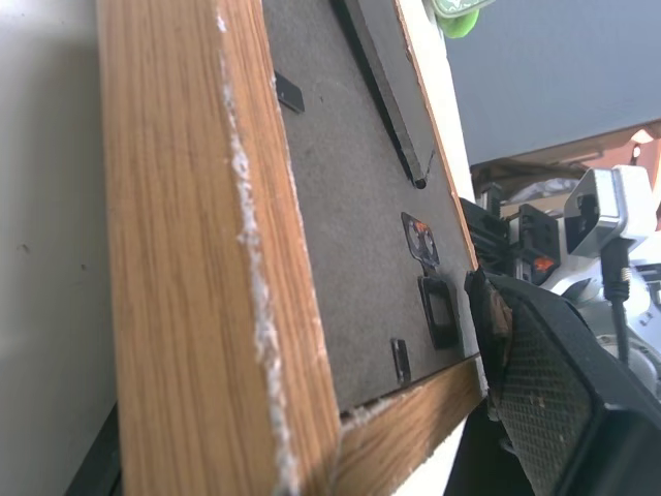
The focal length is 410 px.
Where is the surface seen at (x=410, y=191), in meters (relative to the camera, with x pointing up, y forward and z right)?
(0.018, 0.127, 0.025)

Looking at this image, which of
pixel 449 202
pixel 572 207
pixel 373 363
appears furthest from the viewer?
pixel 572 207

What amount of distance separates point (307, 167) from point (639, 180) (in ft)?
0.728

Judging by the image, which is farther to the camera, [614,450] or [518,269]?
[518,269]

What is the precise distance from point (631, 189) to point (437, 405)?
20.2cm

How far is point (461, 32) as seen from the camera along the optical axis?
540mm

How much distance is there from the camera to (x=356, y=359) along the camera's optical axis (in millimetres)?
64

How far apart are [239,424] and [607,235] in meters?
0.228

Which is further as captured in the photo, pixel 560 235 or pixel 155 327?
pixel 560 235

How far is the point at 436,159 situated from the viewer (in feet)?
0.550

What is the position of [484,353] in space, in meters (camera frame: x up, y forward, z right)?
(-0.021, 0.081, 0.031)

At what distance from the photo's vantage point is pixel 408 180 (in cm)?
12.9

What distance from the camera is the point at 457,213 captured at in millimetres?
183

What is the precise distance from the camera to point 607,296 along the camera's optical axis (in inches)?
8.39

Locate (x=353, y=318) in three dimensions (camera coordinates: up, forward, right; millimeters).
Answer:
(-11, 68, 4)

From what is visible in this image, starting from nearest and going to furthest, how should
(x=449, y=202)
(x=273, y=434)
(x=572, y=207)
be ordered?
1. (x=273, y=434)
2. (x=449, y=202)
3. (x=572, y=207)

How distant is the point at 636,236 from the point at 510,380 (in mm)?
179

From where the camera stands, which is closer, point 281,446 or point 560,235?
point 281,446

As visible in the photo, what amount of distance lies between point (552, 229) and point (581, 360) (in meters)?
0.218

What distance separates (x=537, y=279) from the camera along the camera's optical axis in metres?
0.263

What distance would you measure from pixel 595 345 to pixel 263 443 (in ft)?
0.175

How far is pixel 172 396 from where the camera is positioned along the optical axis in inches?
2.08

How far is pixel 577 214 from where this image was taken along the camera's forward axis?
0.234 metres
